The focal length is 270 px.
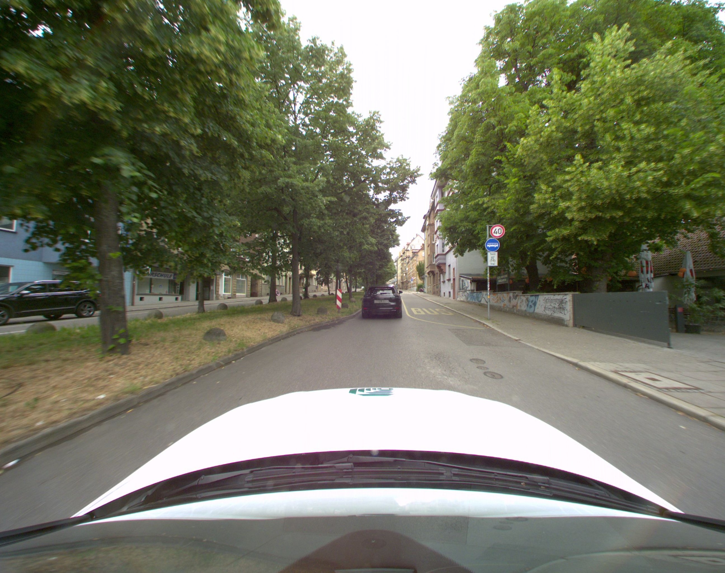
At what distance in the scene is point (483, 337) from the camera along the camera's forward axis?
8.35 metres

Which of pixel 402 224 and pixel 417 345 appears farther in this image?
pixel 402 224

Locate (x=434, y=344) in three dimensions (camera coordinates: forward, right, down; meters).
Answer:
(7.19, 1.78, 1.57)

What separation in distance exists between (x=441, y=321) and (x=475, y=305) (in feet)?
29.0

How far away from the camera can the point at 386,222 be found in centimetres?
1162

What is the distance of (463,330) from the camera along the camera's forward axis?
969 cm

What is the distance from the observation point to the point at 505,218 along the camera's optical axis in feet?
41.9

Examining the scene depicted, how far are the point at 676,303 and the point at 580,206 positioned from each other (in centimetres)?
598

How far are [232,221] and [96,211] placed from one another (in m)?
2.28

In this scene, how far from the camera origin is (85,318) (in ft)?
40.1

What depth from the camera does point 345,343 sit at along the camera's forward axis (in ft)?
24.1

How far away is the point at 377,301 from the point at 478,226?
6.60 metres

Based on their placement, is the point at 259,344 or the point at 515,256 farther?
the point at 515,256

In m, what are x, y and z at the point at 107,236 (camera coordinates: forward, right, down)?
(5.20, -4.99, -0.91)

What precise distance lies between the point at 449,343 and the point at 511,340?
6.81 feet

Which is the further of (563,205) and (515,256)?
(515,256)

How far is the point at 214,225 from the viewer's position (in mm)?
5586

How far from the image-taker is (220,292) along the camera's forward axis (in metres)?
30.0

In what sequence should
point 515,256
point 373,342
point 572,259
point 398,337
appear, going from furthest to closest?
point 515,256 > point 572,259 > point 398,337 > point 373,342

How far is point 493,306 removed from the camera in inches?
681

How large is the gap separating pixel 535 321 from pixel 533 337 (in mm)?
3466

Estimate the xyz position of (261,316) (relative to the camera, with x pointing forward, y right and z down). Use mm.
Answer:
(10655, -4150, 1228)

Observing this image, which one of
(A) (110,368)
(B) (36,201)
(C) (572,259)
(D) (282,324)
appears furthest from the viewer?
(C) (572,259)
